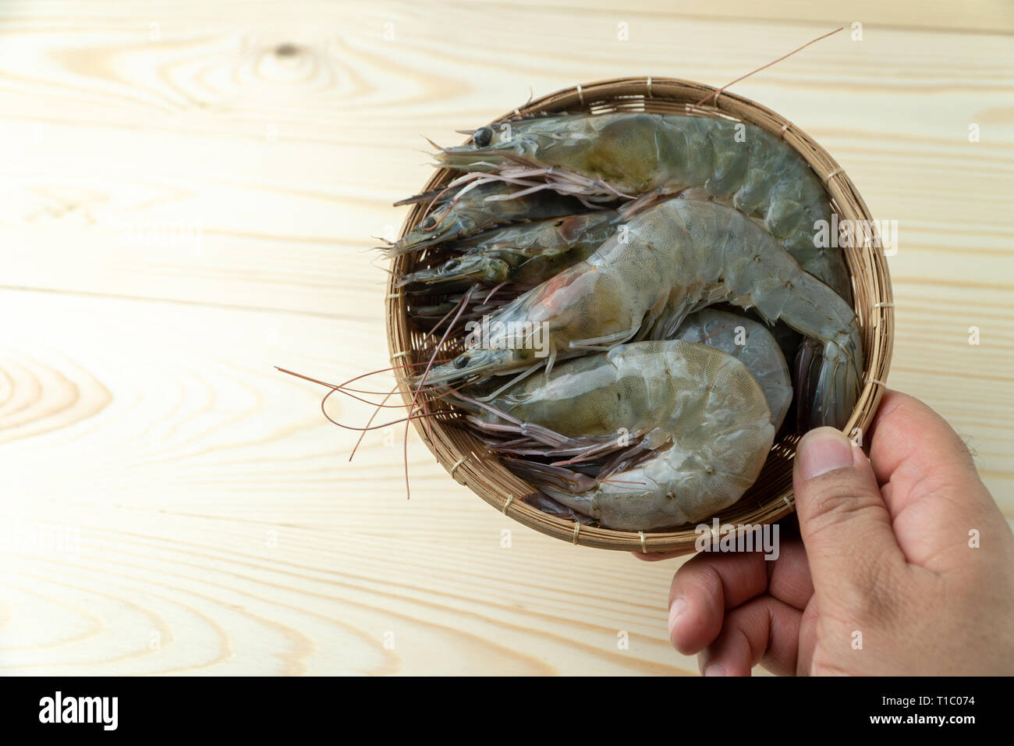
### Check whether the distance from the camera to the raw shrimp at (666, 293) exceeds 48 centimetres.
No.

### Estimate the camera's range to the woven bamboo basket at (784, 451).
34.1 centimetres.

### Estimate the camera's range to the spot at pixel (147, 199).
41.8 centimetres.

### which one closer to camera, the spot at pixel (69, 11) or the spot at pixel (532, 612)?
The spot at pixel (532, 612).

